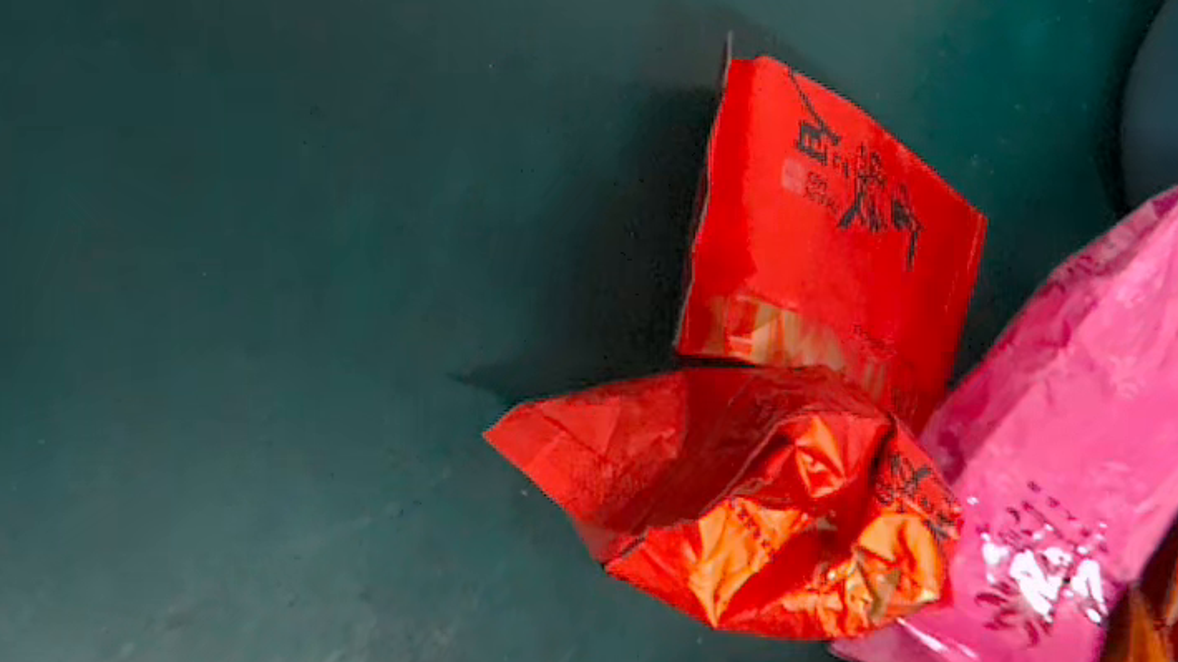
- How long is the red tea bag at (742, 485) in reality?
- 69 mm
